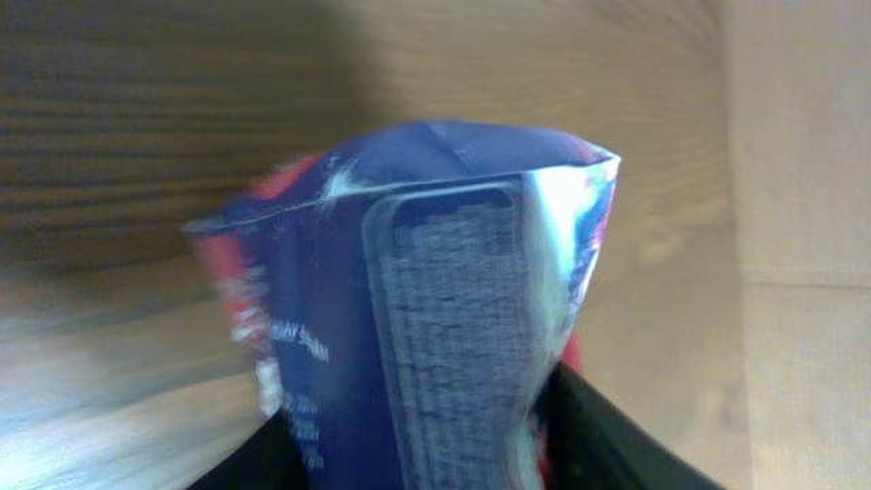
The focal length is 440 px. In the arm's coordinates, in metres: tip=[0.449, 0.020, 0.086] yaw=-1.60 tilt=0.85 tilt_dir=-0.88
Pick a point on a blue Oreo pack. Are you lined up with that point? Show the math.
Blue Oreo pack: pixel (400, 257)
Going straight down, the gripper lands at: (430, 405)
Offset right in the image ≈ -0.023 m
Offset up in the image ≈ 0.029 m
Image right, in the arm's axes = (cos(yaw), sin(yaw)) = (cos(-1.60), sin(-1.60)) = (-0.029, -1.000)
Image up, in the arm's axes = (-sin(yaw), cos(yaw)) = (1.000, -0.029)
Move = offset right × image right + offset up × image up = -0.023 × (-0.029, -1.000) + 0.029 × (1.000, -0.029) = (0.030, 0.022) m
New position = tip + move = (0.449, 0.020) + (0.030, 0.022) = (0.479, 0.042) m
Distance to move = √(0.030² + 0.022²) = 0.037 m
Lined up (within 0.02 m)? 0.037 ≥ 0.02, so no
